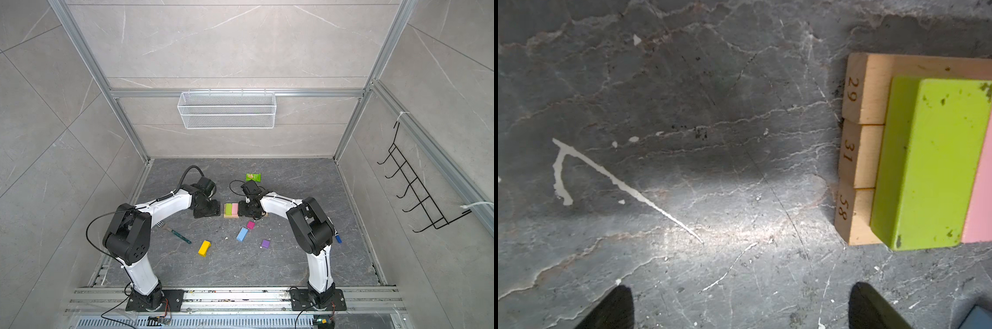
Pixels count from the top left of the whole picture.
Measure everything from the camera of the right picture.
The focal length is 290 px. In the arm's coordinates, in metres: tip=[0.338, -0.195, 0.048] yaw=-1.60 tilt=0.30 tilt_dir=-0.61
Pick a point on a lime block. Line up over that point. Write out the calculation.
Lime block: at (926, 165)
Spot straight below the gripper: (725, 240)
Error right in the picture ≈ 0.069 m
Error up in the picture ≈ 0.038 m
Picture right, in the arm's axes = (cos(yaw), sin(yaw)) = (cos(-1.60), sin(-1.60)) = (-0.029, -1.000)
Picture up, in the arm's axes = (-sin(yaw), cos(yaw)) = (1.000, -0.029)
Move = error right × picture right + error up × picture up = 0.069 × (-0.029, -1.000) + 0.038 × (1.000, -0.029) = (0.036, -0.070) m
New position = tip + move = (0.338, -0.195) + (0.036, -0.070) = (0.374, -0.265) m
Distance to move = √(0.036² + (-0.070)²) = 0.079 m
Lined up to begin with (within 0.02 m)? 0.079 ≥ 0.02, so no
